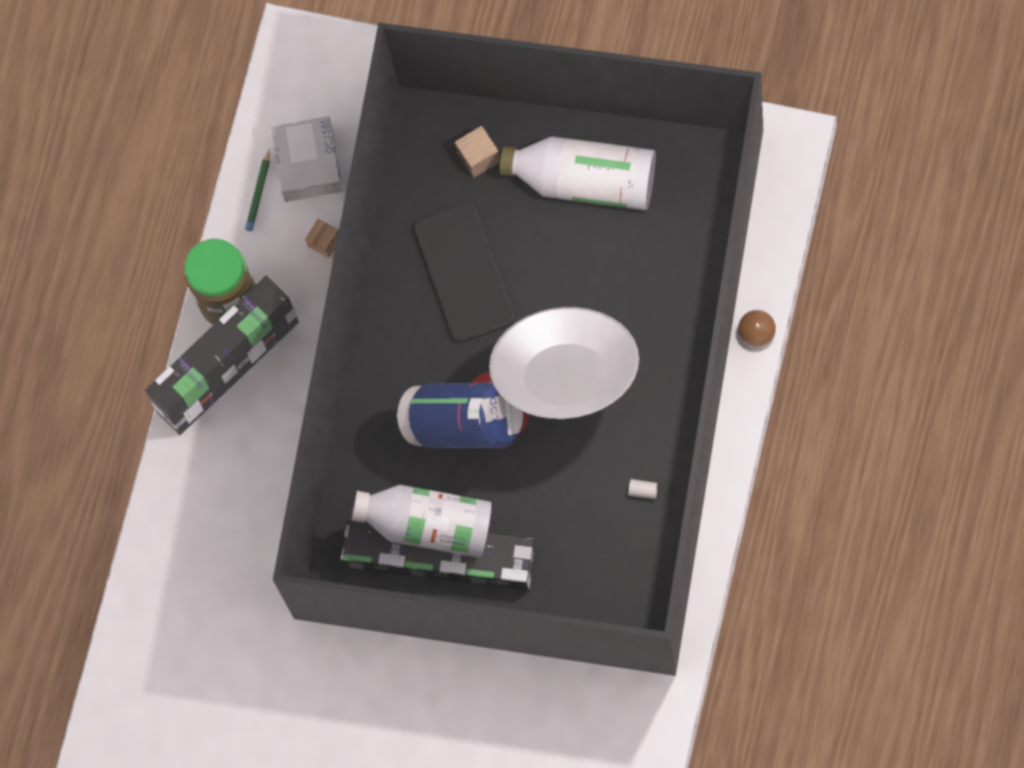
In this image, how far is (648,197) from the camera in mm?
4257

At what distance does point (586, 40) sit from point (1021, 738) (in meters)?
1.022

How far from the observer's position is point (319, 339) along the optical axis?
4.088m

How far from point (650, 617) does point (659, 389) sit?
244 millimetres

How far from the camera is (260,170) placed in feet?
14.171

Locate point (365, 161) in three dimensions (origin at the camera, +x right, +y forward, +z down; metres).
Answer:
(-0.152, 4.189, -0.230)

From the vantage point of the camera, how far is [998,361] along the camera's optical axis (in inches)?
191.36

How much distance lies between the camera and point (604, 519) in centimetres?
418.5

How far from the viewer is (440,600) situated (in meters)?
4.001

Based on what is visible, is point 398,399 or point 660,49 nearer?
point 398,399

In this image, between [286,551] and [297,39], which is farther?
[297,39]

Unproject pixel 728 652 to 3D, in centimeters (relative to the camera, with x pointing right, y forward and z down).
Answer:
(25.6, 478.3, 31.8)

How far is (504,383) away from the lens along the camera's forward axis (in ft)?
13.423

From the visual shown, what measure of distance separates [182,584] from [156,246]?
87.3cm

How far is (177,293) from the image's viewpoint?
496.3cm

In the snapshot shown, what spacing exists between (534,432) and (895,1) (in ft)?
3.433

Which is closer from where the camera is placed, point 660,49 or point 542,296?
point 542,296
